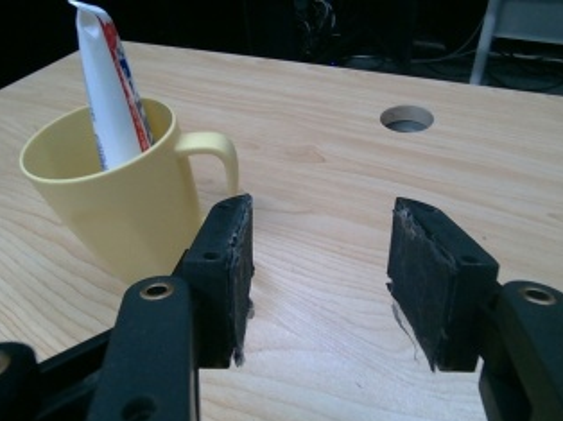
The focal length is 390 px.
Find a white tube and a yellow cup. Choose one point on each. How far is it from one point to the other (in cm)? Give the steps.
White tube: pixel (121, 120), depth: about 20.8 cm
Yellow cup: pixel (128, 206), depth: about 20.7 cm
Offset in the image plane: about 4.6 cm
Depth offset = 20.8 - 20.7 = 0.1 cm
Distance = sqrt(offset in the image plane^2 + depth offset^2) = sqrt(4.6^2 + 0.1^2) = 4.6 cm
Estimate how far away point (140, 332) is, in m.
0.060
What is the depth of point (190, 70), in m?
0.512
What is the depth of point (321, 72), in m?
0.465
